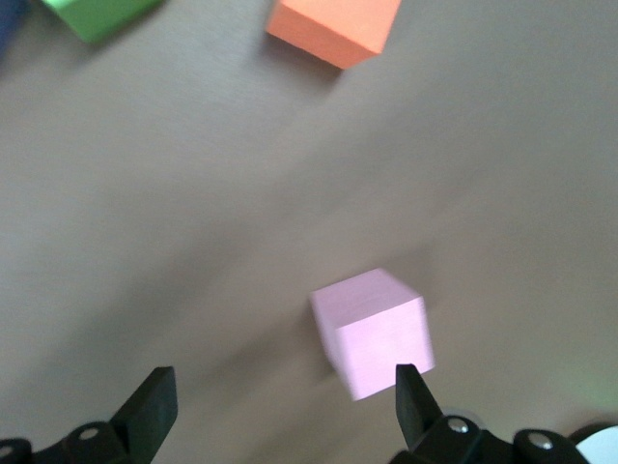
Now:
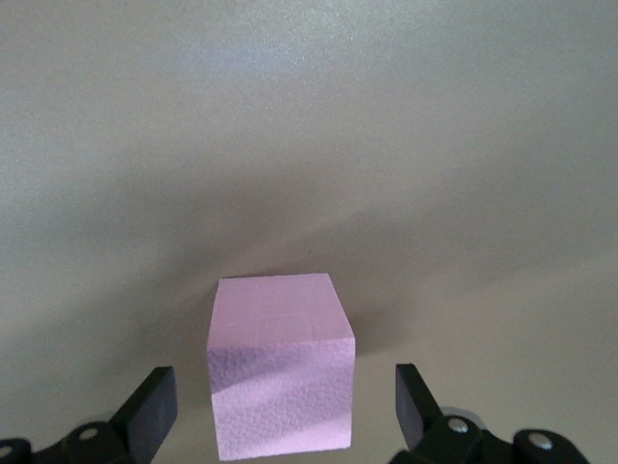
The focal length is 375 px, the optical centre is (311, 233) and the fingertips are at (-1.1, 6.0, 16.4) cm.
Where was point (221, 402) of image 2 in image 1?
[353, 361]
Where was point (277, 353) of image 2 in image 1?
[379, 319]
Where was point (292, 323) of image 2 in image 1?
[378, 301]
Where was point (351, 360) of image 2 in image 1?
[423, 311]
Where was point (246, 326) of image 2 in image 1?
[352, 311]
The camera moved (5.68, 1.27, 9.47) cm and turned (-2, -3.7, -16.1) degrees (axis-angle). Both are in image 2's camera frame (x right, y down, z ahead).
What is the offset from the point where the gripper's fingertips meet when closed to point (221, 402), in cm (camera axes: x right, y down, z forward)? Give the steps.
Same point in image 1: (353, 361)
Lens distortion: small
Corrected for the turn = (353, 361) rotated by (2, 3.7, 16.1) degrees = (341, 357)
Shift in x = 341 - 221 = 120 px
Pixels from centre = 341 - 311 = 30 px
Depth = (focal length × move right - pixels from centre × move ahead) / shift = (375 × 5.68 - 30 × 9.47) / 120 = (2130 - 284.1) / 120 = 1845.9 / 120 = 15.4 cm
Right of the camera = (x - centre x) × depth / focal length = (221 - 311) × 15.4 / 375 = -3.7 cm
Down from the camera = (y - centre y) × depth / focal length = (402 - 233) × 15.4 / 375 = 6.9 cm
From the fingertips = (right, down, depth) - fingertips = (-3.7, 6.9, 15.4) - (-1.1, 6.0, 16.4) = (-2.6, 0.9, -1.0) cm
Between the fingers? maybe
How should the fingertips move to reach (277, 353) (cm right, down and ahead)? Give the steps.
Same point in image 1: (379, 319)
Lens distortion: small
Corrected for the turn = (379, 319) rotated by (2, 3.7, 16.1) degrees = (378, 325)
Shift in x = 378 - 277 = 101 px
Pixels from centre = 378 - 311 = 67 px
Depth = (focal length × move right - pixels from centre × move ahead) / shift = (375 × 5.68 - 67 × 9.47) / 101 = (2130 - 634.49) / 101 = 1495.51 / 101 = 14.8 cm
Right of the camera = (x - centre x) × depth / focal length = (277 - 311) × 14.8 / 375 = -1.3 cm
Down from the camera = (y - centre y) × depth / focal length = (353 - 233) × 14.8 / 375 = 4.7 cm
From the fingertips = (right, down, depth) - fingertips = (-1.3, 4.7, 14.8) - (-1.1, 6.0, 16.4) = (-0.2, -1.3, -1.6) cm
Between the fingers? maybe
